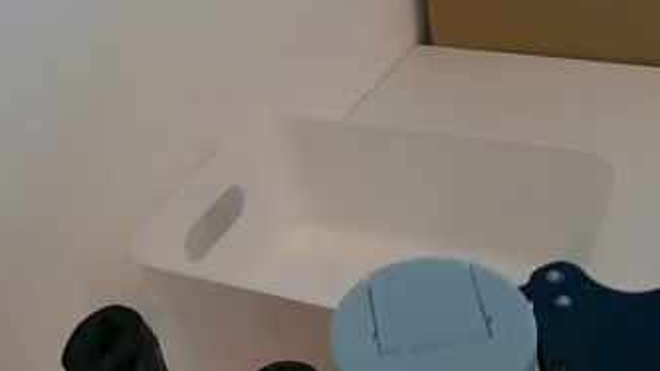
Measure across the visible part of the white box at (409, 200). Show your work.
Physical size ~ 28.5 cm
Opposite edges: (163, 298), (544, 147)
Apparent size = sqrt((544 - 163)**2 + (298 - 147)**2) = 410 px
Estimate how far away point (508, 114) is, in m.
0.832
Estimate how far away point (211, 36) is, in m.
0.653
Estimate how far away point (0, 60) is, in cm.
47.8
